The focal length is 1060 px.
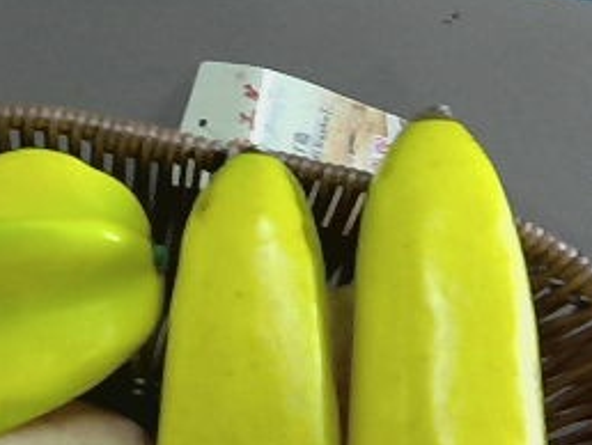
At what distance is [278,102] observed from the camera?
314 millimetres

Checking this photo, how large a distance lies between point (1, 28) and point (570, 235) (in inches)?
7.19

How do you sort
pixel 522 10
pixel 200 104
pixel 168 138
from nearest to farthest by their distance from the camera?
pixel 168 138 < pixel 200 104 < pixel 522 10

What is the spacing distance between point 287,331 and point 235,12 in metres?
0.135

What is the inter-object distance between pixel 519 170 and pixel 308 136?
0.066 metres

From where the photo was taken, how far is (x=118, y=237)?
244mm

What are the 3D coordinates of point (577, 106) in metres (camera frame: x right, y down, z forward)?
(0.086, -0.036, 0.334)

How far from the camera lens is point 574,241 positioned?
330mm

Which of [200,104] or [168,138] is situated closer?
[168,138]

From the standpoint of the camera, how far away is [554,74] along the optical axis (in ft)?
1.097

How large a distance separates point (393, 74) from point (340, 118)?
2.4cm

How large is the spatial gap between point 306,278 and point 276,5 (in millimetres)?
123

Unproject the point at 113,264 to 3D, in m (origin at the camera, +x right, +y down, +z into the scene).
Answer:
(-0.042, 0.010, 0.243)

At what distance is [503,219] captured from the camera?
0.238 m

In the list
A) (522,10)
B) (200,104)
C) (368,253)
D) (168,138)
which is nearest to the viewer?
(368,253)

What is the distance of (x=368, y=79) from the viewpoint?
0.326 metres

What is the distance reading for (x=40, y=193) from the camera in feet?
0.803

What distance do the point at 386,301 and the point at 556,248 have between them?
75mm

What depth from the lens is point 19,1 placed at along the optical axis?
1.032ft

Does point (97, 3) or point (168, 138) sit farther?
point (97, 3)

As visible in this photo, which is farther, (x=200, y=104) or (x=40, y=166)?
(x=200, y=104)

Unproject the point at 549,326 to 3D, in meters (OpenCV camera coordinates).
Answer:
(0.066, 0.027, 0.293)

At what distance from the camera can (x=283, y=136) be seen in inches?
12.24
